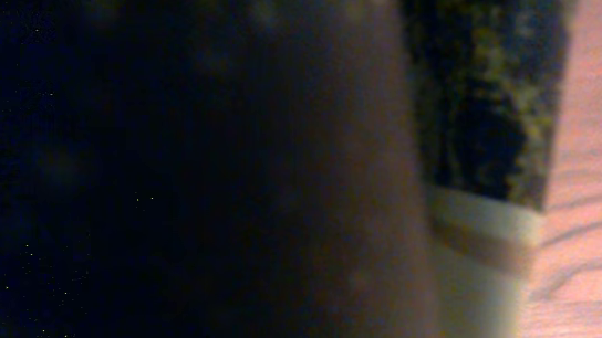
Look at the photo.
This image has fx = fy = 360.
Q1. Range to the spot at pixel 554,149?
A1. 17.5 cm

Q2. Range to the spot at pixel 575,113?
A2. 16.9 cm

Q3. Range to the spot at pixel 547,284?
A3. 19.1 cm

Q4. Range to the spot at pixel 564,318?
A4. 19.4 cm

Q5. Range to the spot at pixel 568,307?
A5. 19.2 cm

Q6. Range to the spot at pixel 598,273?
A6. 18.6 cm

